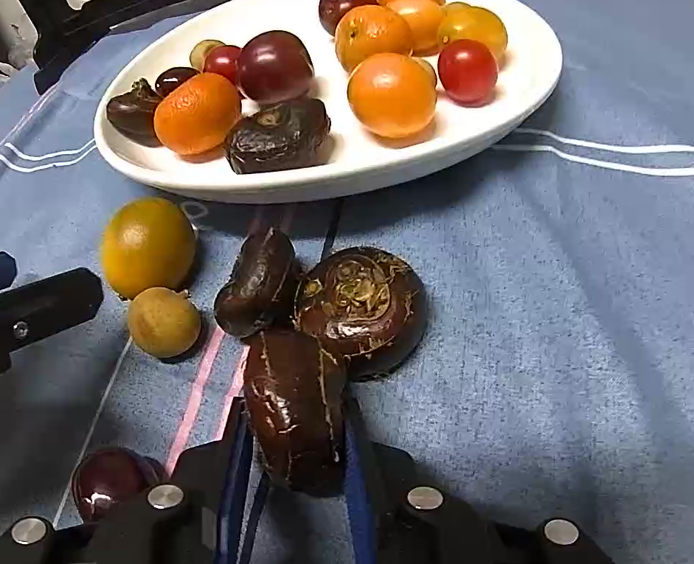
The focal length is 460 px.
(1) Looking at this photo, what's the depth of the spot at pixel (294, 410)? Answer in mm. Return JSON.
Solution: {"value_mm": 104}
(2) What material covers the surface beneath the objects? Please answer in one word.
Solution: Fabric
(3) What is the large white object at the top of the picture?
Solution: A white plate
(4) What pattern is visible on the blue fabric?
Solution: White, pink and dark lines
